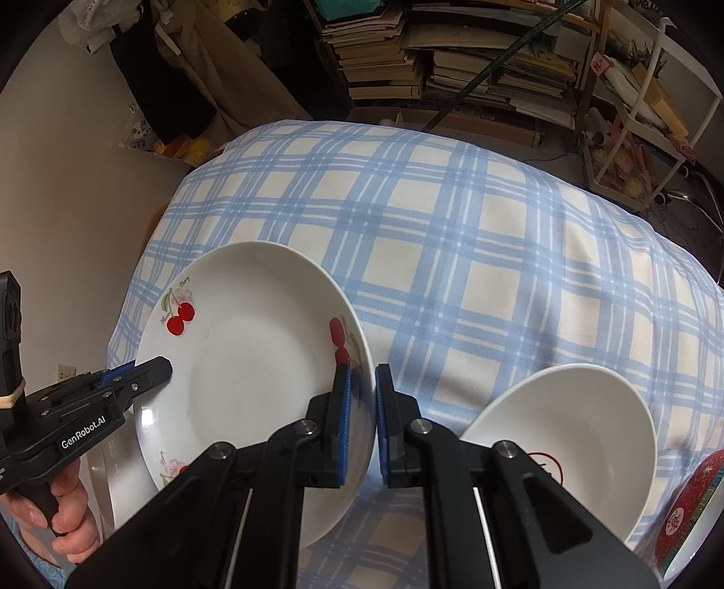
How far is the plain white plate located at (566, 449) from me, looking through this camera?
About 10.3 cm
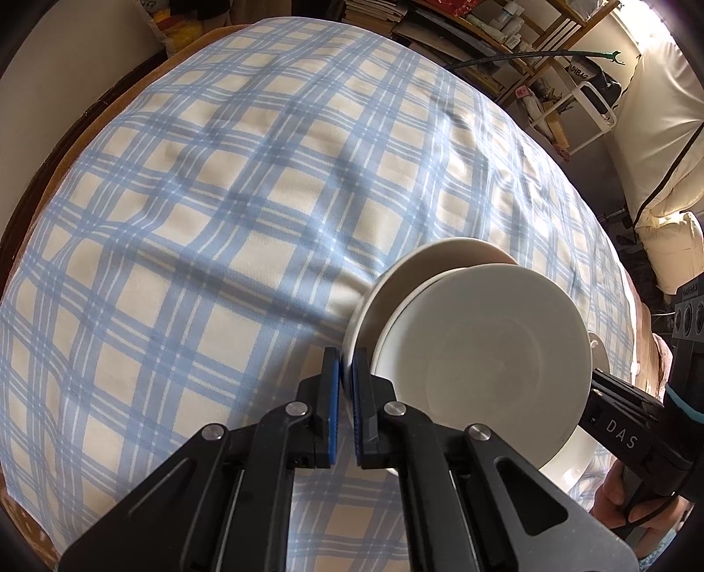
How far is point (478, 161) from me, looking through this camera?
About 22.7 cm
